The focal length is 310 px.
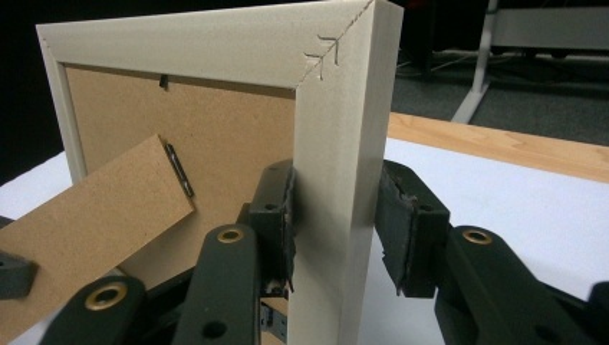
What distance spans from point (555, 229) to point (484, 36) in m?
1.399

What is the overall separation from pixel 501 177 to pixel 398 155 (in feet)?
0.319

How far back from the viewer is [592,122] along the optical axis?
1264 millimetres

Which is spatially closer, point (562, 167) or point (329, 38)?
point (329, 38)

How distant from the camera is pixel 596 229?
23.2cm

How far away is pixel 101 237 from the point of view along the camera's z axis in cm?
17.0

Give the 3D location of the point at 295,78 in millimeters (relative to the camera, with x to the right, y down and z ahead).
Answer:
(-2, -27, 88)

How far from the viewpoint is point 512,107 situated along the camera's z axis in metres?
1.432

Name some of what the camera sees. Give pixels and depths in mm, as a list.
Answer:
- stand (86, 216): 171 mm

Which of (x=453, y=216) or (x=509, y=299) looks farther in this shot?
(x=453, y=216)

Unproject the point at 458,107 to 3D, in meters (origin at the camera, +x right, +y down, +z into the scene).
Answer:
(0.738, -0.309, 1.481)

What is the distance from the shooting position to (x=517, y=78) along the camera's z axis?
1.581 meters

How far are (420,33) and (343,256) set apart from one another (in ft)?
5.676

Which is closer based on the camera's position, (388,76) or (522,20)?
(388,76)

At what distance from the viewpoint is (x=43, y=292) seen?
0.169m

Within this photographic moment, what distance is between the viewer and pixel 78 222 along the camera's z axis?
171mm

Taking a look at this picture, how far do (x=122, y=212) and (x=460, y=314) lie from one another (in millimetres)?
167

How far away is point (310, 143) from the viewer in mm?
90
